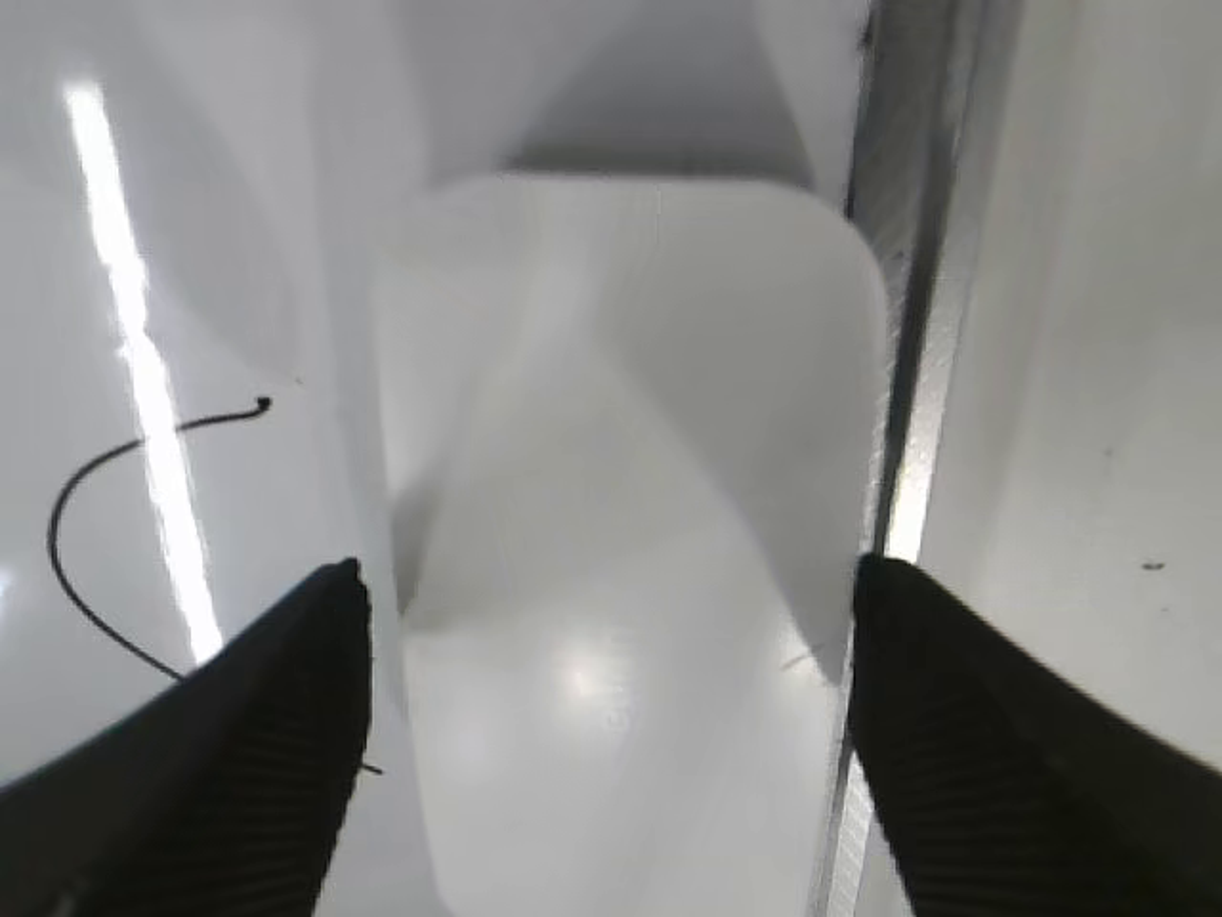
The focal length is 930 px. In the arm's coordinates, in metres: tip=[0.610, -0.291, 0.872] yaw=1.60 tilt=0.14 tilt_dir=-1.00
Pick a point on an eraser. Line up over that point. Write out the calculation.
Eraser: at (631, 495)
Spot straight below the gripper: (613, 575)
Error right in the image ≈ 0.002 m
Error up in the image ≈ 0.013 m
Image right, in the arm's axes = (cos(yaw), sin(yaw)) = (cos(1.60), sin(1.60)) = (-0.029, 1.000)
Image up, in the arm's axes = (-sin(yaw), cos(yaw)) = (-1.000, -0.029)
Move = error right × image right + error up × image up = 0.002 × (-0.029, 1.000) + 0.013 × (-1.000, -0.029) = (-0.013, 0.002) m
Target = tip + move = (0.610, -0.291) + (-0.013, 0.002) = (0.597, -0.289) m
Distance to move = √((-0.013)² + 0.002²) = 0.013 m
Lined up before the move (within 0.02 m)? 0.013 < 0.02, so yes
